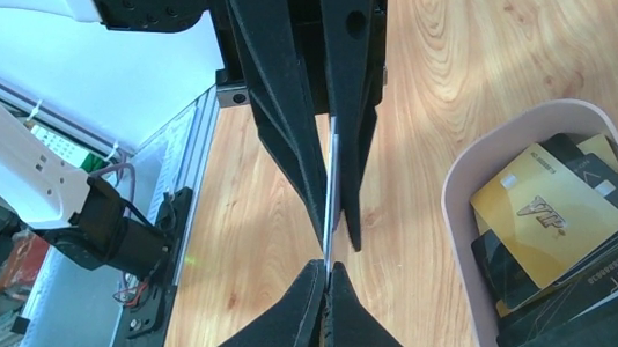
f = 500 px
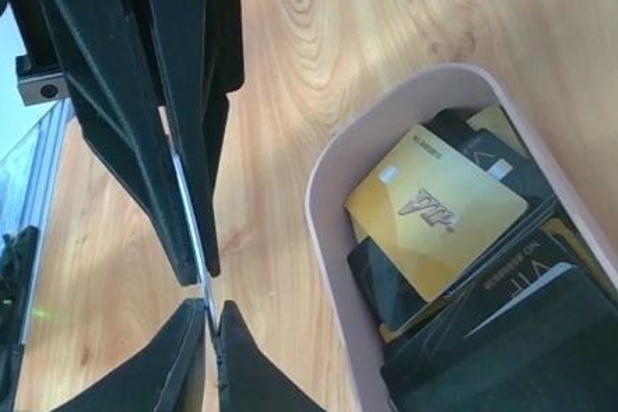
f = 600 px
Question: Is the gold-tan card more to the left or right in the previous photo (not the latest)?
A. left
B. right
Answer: B

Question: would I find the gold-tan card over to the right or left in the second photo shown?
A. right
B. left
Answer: A

